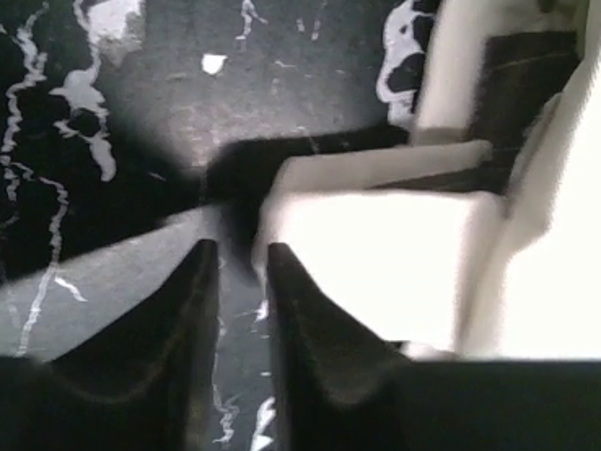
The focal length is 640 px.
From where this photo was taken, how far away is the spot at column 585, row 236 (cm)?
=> approximately 20.4 cm
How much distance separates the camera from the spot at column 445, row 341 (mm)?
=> approximately 202 mm
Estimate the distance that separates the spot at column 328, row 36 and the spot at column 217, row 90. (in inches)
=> approximately 1.3 in
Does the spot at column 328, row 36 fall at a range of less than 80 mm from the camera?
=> no
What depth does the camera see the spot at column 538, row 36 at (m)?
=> approximately 0.185 m
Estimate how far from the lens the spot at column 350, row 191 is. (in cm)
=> approximately 16.8 cm
